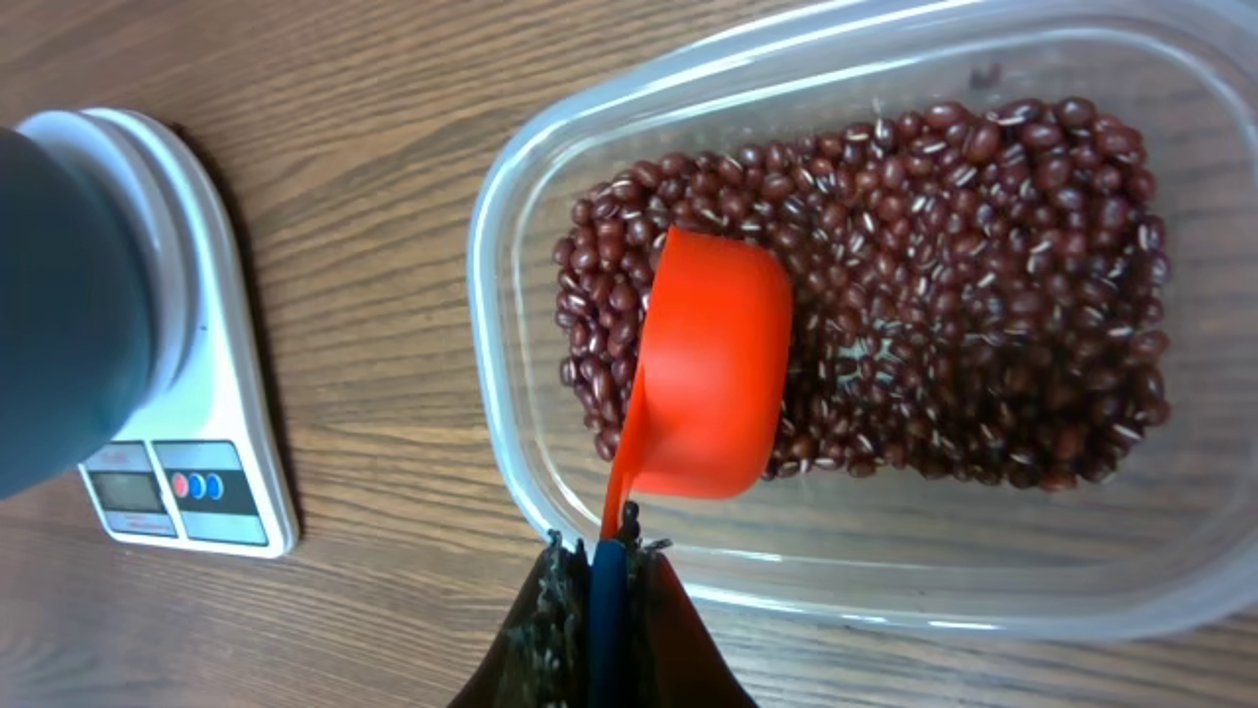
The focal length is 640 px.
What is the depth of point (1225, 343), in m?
0.153
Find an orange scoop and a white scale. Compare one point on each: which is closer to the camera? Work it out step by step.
Orange scoop: pixel (710, 380), depth ≈ 13.2 cm
White scale: pixel (185, 478), depth ≈ 31.4 cm
Comparison: 13.2 < 31.4
Answer: orange scoop
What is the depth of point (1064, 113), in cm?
13.1
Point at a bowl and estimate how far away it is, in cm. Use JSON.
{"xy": [1121, 559], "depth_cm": 16.9}
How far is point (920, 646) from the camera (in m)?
0.195
